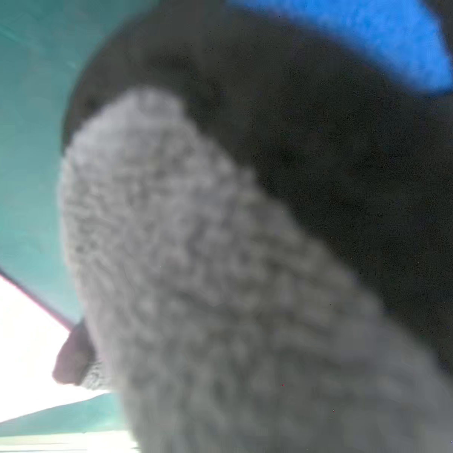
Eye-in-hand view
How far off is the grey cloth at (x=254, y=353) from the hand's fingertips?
60 millimeters
